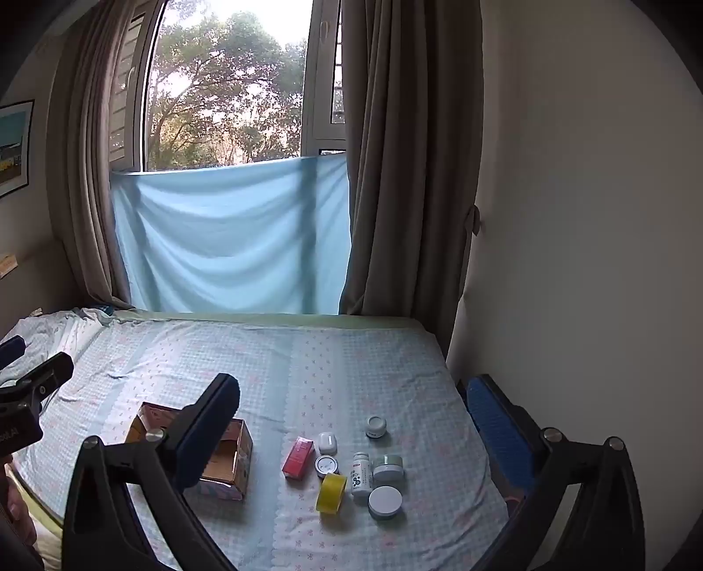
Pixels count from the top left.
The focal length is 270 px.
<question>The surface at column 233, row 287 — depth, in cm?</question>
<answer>Seen from the camera, the surface at column 233, row 287 lies at a depth of 124.9 centimetres.</answer>
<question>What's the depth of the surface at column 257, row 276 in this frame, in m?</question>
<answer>The surface at column 257, row 276 has a depth from the camera of 1.233 metres.</answer>
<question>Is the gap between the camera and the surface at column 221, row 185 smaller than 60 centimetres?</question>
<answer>No</answer>
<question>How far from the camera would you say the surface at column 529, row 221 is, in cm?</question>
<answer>From the lens, the surface at column 529, row 221 is about 62.8 centimetres away.</answer>
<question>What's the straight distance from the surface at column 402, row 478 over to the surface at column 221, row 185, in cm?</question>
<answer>The distance separating the surface at column 402, row 478 and the surface at column 221, row 185 is roughly 125.8 centimetres.</answer>
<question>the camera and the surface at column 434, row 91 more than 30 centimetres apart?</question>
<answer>Yes</answer>
